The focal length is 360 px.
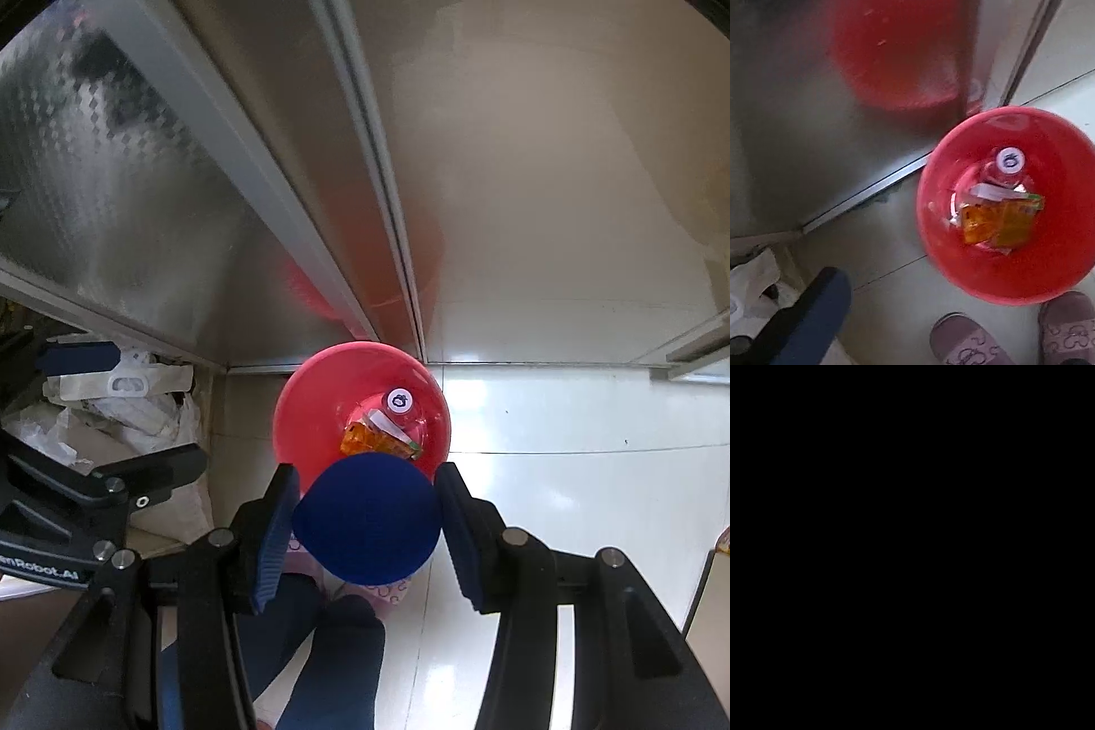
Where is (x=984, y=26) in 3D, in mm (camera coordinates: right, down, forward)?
(33, -79, 163)

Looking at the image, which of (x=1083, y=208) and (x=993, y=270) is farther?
(x=993, y=270)

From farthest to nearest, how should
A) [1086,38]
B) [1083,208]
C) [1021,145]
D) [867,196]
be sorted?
[867,196], [1021,145], [1083,208], [1086,38]

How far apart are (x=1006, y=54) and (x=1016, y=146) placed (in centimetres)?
19.7

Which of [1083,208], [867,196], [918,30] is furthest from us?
[867,196]

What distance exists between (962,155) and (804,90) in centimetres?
28.5

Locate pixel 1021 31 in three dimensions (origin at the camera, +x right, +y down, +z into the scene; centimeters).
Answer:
(7.6, -11.0, 23.1)

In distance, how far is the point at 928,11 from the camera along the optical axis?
5.97 inches

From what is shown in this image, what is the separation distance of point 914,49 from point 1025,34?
0.345 feet

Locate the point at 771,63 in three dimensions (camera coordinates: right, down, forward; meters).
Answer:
(-0.060, -0.047, 0.133)

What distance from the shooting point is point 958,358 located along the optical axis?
20.00 inches

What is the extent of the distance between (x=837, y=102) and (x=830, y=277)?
0.426ft

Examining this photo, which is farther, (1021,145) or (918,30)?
(1021,145)

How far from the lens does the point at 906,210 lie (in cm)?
57.1

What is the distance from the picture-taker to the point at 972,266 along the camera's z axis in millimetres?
456

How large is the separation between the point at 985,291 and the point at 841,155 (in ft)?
0.63

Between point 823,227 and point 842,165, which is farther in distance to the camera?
point 823,227

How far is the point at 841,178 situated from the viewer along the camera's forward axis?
39.1 centimetres

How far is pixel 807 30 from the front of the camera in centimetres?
12.4

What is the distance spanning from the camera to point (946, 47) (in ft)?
0.67

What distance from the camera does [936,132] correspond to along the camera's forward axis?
16.39 inches

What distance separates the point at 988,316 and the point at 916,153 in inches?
11.71

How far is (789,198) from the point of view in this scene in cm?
35.3
